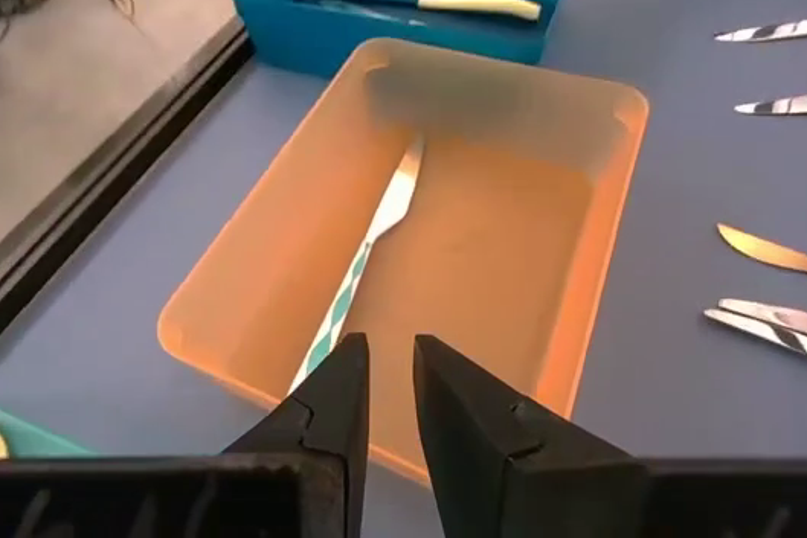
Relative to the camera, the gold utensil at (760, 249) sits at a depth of 29.5 centimeters.
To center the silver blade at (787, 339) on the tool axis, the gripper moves 22.7 centimeters right and 7.0 centimeters down.
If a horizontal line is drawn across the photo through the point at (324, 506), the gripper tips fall above it.
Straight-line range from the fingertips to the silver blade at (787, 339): 27.6 centimeters.
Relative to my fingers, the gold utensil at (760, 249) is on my right.
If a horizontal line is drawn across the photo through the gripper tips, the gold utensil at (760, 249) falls above it.
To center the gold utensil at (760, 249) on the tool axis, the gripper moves 24.0 centimeters right and 3.5 centimeters down.
